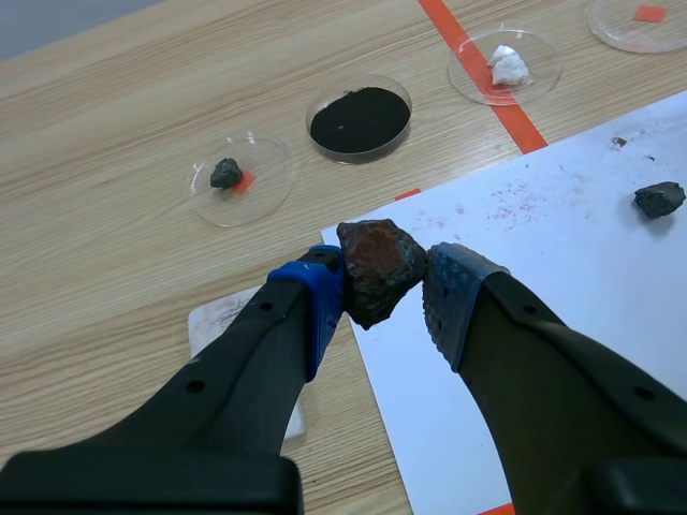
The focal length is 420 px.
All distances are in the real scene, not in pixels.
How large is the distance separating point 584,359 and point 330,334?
2.82 inches

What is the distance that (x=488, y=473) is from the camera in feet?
0.745

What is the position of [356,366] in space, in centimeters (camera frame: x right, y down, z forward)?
(0.6, 6.4, 26.6)

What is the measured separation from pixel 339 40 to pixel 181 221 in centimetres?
23.4

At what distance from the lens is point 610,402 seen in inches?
2.71

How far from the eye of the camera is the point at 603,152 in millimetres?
300

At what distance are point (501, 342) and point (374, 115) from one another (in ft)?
0.954

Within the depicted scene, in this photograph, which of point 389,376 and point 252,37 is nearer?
point 389,376

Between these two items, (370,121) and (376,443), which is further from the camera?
(370,121)

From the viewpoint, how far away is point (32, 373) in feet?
1.008

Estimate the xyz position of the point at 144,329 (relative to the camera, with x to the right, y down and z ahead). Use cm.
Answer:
(-14.8, 4.7, 30.6)

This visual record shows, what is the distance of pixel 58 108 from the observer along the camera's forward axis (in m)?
0.444

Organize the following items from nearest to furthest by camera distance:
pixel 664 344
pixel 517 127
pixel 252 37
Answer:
1. pixel 664 344
2. pixel 517 127
3. pixel 252 37

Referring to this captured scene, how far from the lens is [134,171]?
38.1 centimetres

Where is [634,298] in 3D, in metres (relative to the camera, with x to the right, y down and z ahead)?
(0.174, 0.020, 0.253)

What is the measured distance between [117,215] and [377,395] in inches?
10.61

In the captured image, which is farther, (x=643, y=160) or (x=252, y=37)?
(x=252, y=37)

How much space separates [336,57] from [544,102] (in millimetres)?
193

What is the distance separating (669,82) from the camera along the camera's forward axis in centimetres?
31.9

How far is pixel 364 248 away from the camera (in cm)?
12.5

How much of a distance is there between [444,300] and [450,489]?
154mm

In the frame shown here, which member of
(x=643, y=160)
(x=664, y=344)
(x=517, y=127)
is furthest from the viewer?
(x=517, y=127)

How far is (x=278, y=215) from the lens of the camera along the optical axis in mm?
330
